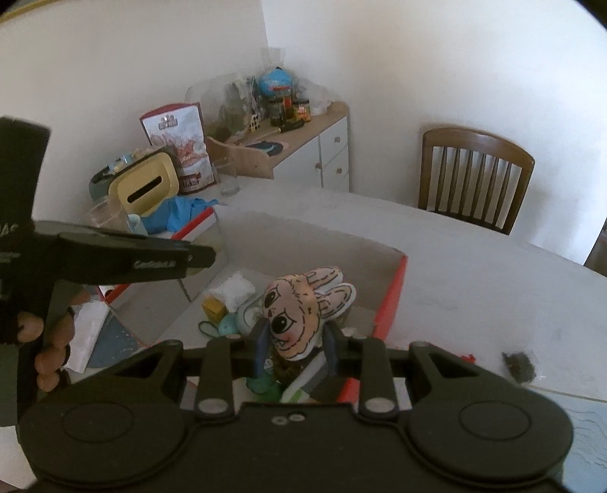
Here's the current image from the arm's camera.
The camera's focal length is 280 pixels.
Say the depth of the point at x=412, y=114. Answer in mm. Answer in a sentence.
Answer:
Looking through the camera, the point at x=412, y=114 is about 935mm away.
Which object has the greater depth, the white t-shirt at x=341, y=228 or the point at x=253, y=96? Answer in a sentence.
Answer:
No white t-shirt in view, so I can't say.
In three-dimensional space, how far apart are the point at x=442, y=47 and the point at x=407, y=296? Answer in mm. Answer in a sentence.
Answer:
Taking depth into account, the point at x=442, y=47 and the point at x=407, y=296 are 944mm apart.
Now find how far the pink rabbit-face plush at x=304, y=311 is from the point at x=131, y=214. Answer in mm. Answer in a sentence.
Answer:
Measured in 3D, the distance from the point at x=131, y=214 to the pink rabbit-face plush at x=304, y=311 is 492mm.
